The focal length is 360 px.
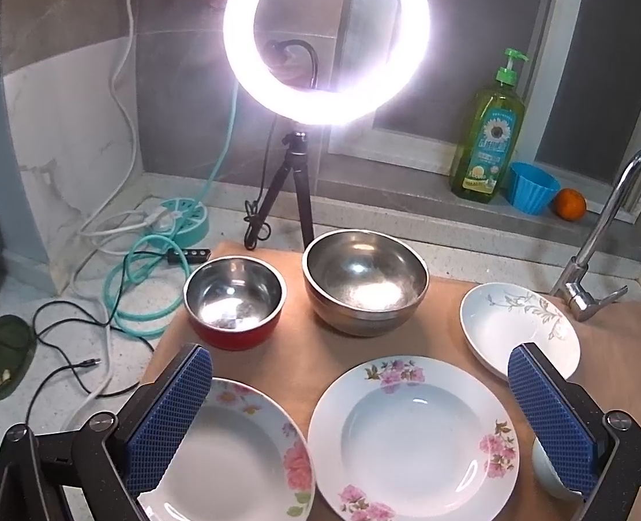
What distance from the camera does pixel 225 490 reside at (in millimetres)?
255

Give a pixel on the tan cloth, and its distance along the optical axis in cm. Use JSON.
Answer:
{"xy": [626, 349], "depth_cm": 39.1}

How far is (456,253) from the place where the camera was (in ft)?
2.01

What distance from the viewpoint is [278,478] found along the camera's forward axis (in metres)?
0.26

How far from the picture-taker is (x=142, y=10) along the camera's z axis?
434 millimetres

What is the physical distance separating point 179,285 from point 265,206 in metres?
0.17

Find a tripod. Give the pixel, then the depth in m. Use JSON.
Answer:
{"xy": [297, 164], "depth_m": 0.464}

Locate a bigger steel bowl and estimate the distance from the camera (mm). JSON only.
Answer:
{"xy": [365, 280], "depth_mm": 439}

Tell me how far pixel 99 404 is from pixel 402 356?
1.141ft

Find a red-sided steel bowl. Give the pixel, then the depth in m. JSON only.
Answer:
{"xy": [234, 300], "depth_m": 0.402}

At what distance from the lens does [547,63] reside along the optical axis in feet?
1.61

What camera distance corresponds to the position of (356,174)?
2.050ft

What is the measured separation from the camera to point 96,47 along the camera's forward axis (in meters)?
0.39

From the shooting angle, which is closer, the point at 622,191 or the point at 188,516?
the point at 188,516

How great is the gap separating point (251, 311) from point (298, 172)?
19.5 cm

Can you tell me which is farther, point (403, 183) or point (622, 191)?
point (403, 183)

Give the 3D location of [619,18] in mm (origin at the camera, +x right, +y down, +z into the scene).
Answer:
(601, -498, 396)

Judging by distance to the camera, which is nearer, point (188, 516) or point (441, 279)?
point (188, 516)

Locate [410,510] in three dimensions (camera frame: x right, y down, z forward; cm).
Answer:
(6.9, 21.4, 24.0)

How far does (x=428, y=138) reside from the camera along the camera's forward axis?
64.5cm

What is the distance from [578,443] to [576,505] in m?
0.34
